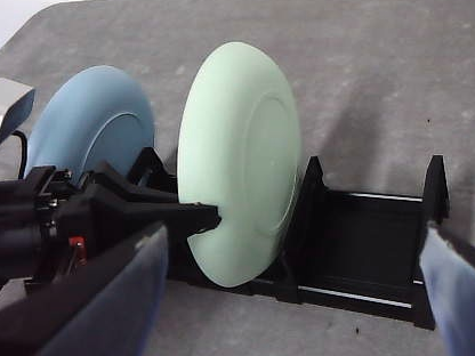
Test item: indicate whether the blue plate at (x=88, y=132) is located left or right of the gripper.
Left, as far as I can tell.
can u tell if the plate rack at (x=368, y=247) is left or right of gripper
My answer: right.
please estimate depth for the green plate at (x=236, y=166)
Looks like 351 millimetres.
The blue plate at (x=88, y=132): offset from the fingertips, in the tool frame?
Go 177 millimetres left, 84 millimetres down and 296 millimetres forward.
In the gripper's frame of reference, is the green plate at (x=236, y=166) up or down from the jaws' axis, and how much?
Move the gripper 74 millimetres down.
